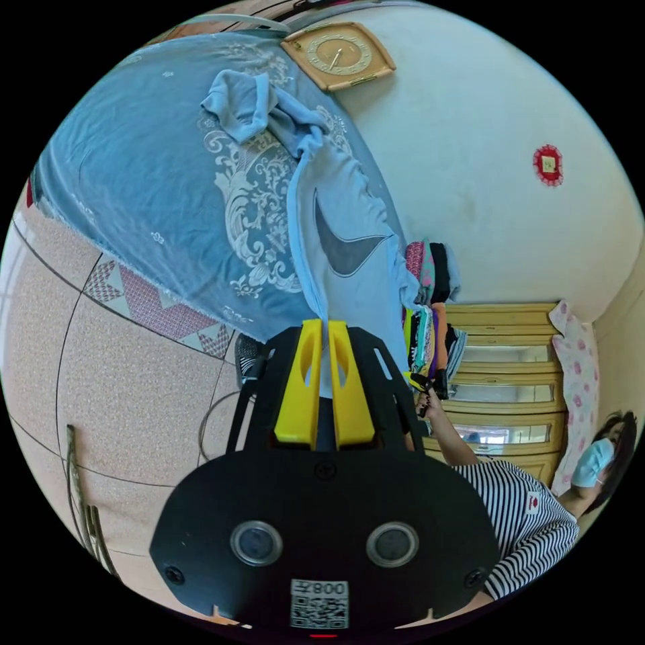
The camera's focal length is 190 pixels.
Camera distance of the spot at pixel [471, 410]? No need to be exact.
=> Around 62 in.
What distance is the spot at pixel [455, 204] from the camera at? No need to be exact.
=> Around 40 in.
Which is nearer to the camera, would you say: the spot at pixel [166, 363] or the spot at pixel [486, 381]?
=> The spot at pixel [166, 363].
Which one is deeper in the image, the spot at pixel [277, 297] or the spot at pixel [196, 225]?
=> The spot at pixel [277, 297].
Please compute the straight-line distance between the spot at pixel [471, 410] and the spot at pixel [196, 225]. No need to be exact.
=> Around 98 in.
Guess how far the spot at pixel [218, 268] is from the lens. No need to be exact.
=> Around 12 in.
